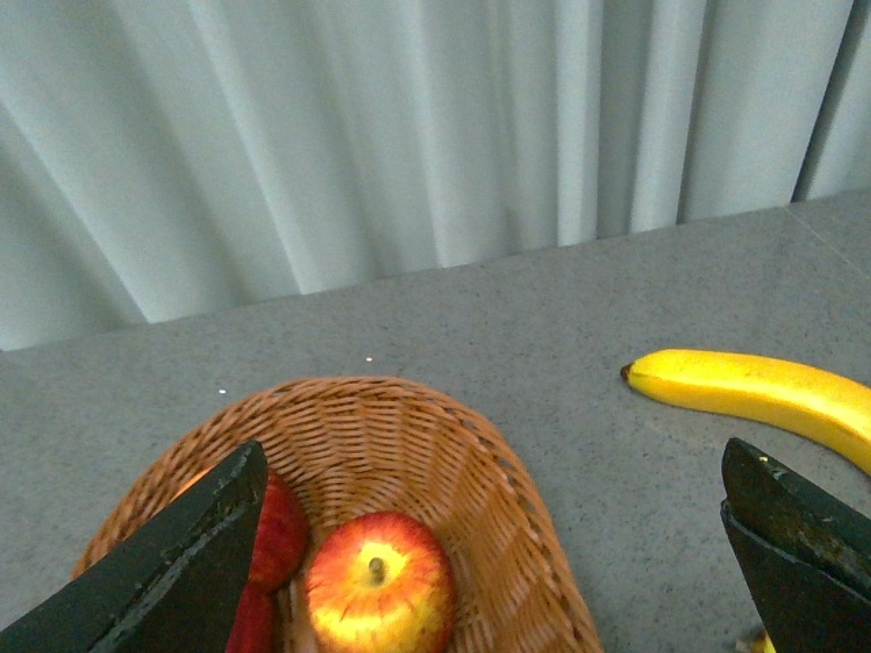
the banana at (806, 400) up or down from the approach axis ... Down.
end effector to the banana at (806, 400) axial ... 184mm.
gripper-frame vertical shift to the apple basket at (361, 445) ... Down by 166mm.
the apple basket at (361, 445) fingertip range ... 257mm.
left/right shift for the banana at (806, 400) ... Right by 216mm.
